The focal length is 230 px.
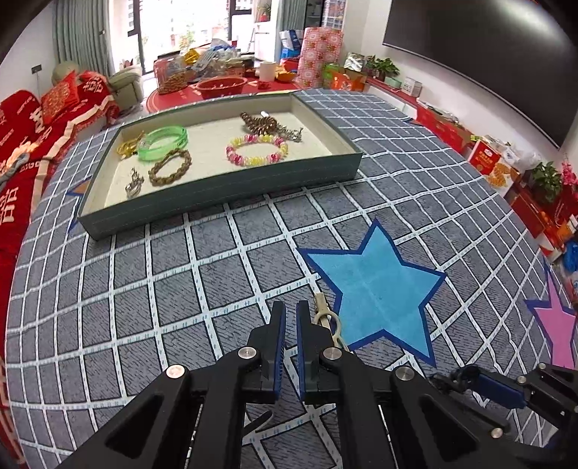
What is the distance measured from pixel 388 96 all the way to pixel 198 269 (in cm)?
223.3

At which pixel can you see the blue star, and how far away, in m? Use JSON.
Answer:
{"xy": [376, 284], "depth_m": 0.167}

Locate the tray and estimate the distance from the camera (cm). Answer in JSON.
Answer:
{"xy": [221, 187], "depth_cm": 19.2}

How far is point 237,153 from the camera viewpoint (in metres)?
0.260

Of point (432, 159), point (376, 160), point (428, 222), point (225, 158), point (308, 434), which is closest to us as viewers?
point (308, 434)

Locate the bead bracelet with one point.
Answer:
(257, 150)

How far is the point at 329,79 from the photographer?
83.04 inches

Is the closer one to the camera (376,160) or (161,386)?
(161,386)

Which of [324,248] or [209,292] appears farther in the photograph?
[324,248]

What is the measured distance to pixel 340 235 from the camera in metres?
0.196

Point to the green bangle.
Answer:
(162, 142)

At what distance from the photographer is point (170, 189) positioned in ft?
0.565

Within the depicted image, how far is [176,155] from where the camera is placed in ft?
0.835

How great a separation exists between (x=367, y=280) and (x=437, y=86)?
2.239 meters

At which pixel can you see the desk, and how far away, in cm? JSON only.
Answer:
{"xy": [140, 292], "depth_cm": 14.8}

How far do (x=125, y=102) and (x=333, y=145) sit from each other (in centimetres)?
247.6

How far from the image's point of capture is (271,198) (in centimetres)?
21.9

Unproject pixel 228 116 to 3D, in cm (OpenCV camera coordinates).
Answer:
(-9.7, -19.2, 33.2)

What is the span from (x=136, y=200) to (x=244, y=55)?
4.760 feet

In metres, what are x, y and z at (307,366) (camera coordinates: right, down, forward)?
(0.006, 0.046, 0.071)

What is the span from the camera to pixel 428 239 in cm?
20.0

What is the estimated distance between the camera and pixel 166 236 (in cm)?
18.2
